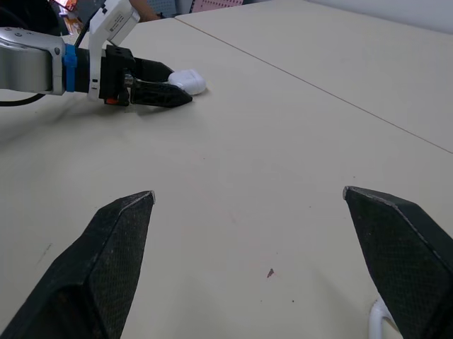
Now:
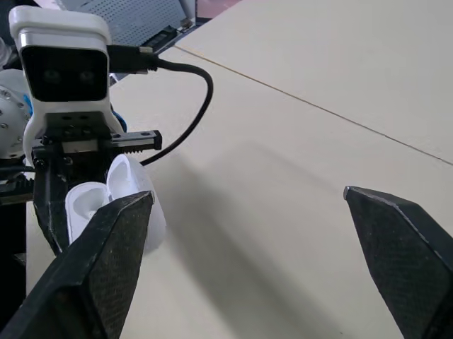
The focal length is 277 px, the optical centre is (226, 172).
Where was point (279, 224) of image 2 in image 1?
[269, 148]
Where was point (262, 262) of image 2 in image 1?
[252, 170]
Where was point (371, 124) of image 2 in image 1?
[352, 100]
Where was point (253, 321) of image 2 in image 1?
[240, 208]
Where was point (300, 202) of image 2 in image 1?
[289, 137]
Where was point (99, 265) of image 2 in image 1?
on the gripper
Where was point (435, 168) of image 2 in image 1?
[399, 132]
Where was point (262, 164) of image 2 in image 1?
[255, 109]
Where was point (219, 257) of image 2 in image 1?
[208, 163]
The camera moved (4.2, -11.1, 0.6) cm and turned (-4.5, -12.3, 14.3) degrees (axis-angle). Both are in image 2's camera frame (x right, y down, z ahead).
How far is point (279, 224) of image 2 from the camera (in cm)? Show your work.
Same point in image 1: (269, 148)
Lens distortion: small
With the camera's turn undone = (269, 148) rotated by (4.5, 12.3, -14.3) degrees = (322, 106)
Disparity in y = 106 - 224 = -118 px
Pixels from centre = 106 - 172 = -66 px
Depth = (focal length * move down - pixels from centre * move ahead) / disparity = (277 * (-11.1) - (-66) * 0.6) / (-118) = (-3074.7 - (-39.6)) / (-118) = -3035.1 / (-118) = 25.7 cm
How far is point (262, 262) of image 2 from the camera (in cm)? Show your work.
Same point in image 1: (252, 170)
Lens distortion: small
With the camera's turn undone = (252, 170) rotated by (4.5, 12.3, -14.3) degrees = (310, 133)
Disparity in y = 133 - 262 = -129 px
Pixels from centre = 133 - 172 = -39 px
Depth = (focal length * move down - pixels from centre * move ahead) / disparity = (277 * (-11.1) - (-39) * 0.6) / (-129) = (-3074.7 - (-23.4)) / (-129) = -3051.3 / (-129) = 23.7 cm
